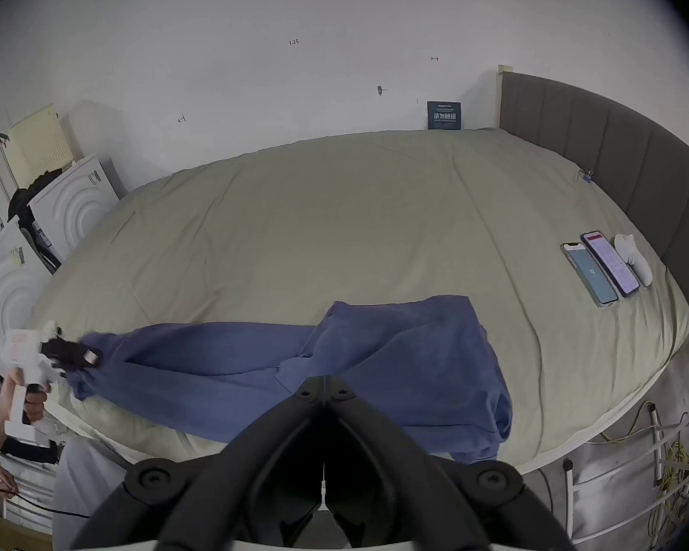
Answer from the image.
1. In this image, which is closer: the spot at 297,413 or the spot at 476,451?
the spot at 297,413
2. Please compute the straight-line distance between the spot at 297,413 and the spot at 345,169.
about 0.662 m
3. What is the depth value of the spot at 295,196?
about 0.555 m
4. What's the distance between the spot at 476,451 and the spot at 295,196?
about 0.569 m
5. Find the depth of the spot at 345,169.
about 0.642 m
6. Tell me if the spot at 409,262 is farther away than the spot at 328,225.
no
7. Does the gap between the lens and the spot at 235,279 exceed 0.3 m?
yes
